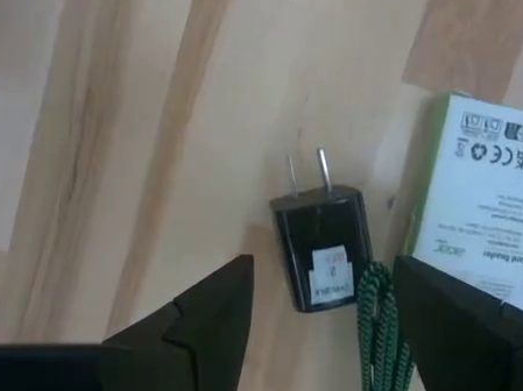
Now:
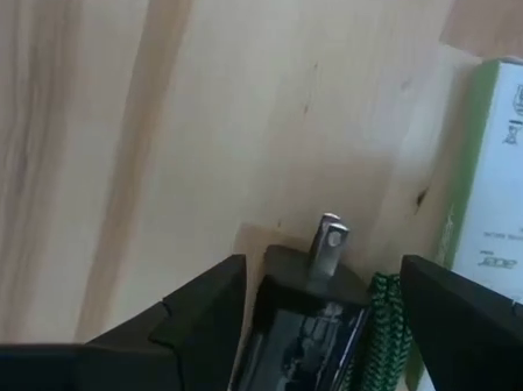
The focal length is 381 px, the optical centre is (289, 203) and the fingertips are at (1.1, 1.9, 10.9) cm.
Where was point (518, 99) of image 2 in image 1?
[465, 122]
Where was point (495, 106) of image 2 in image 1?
[447, 127]
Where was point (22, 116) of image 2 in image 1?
[76, 137]
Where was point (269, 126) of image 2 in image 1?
[270, 144]
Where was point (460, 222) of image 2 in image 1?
[421, 216]
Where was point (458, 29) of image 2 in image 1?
[415, 69]
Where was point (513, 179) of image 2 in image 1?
[461, 184]
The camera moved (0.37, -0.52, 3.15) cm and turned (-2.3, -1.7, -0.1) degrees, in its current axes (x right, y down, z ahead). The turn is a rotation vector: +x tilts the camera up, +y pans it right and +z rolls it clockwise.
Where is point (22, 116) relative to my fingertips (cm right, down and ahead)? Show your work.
Match in image 1: (76, 137)
Lens distortion: small
With the camera's turn undone = (76, 137) rotated by (2.3, 1.7, 0.1) degrees = (89, 122)
Parallax in x = 89 - 22 = 67 px
Pixels from centre = 89 - 289 = -200 px
Depth = (focal length * move right - pixels from centre * move ahead) / parallax = (381 * 0.37 - (-200) * 3.15) / 67 = (140.97 - (-630)) / 67 = 770.97 / 67 = 11.5 cm
Right of the camera = (x - centre x) * depth / focal length = (22 - 289) * 11.5 / 381 = -8.1 cm
Down from the camera = (y - centre y) * depth / focal length = (116 - 203) * 11.5 / 381 = -2.6 cm
From the fingertips = (right, down, depth) - fingertips = (-8.1, -2.6, 11.5) - (1.1, 1.9, 10.9) = (-9.2, -4.5, 0.6) cm
Between the fingers? no
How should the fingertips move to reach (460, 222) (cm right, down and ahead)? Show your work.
Match in image 1: (421, 216)
Lens distortion: small
With the camera's turn undone = (421, 216) rotated by (2.3, 1.7, 0.1) degrees = (434, 201)
Parallax in x = 434 - 460 = -26 px
Pixels from centre = 434 - 289 = 145 px
Depth = (focal length * move right - pixels from centre * move ahead) / parallax = (381 * 0.37 - 145 * 3.15) / (-26) = (140.97 - 456.75) / (-26) = -315.78 / (-26) = 12.1 cm
Right of the camera = (x - centre x) * depth / focal length = (460 - 289) * 12.1 / 381 = 5.4 cm
Down from the camera = (y - centre y) * depth / focal length = (222 - 203) * 12.1 / 381 = 0.6 cm
From the fingertips = (right, down, depth) - fingertips = (5.4, 0.6, 12.1) - (1.1, 1.9, 10.9) = (4.3, -1.3, 1.2) cm
Between the fingers? no
